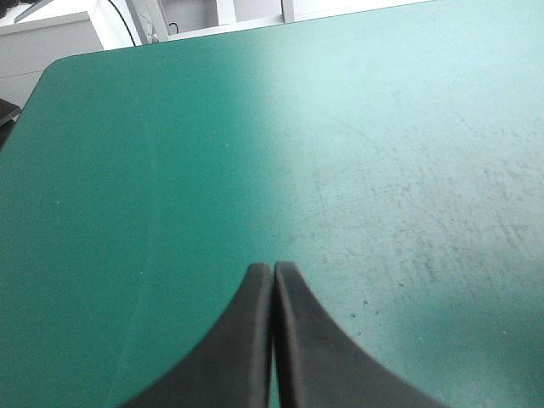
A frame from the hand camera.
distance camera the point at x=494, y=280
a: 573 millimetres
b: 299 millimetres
b
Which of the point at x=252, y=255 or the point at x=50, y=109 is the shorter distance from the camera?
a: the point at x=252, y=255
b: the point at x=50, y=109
a
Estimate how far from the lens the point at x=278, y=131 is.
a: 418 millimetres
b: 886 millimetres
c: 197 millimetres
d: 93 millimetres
a
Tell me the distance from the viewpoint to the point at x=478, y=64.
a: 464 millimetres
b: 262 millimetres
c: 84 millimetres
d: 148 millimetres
a
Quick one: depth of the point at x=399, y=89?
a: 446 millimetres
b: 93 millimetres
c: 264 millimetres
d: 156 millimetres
a
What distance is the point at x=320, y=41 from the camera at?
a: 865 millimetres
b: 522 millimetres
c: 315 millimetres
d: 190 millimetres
b
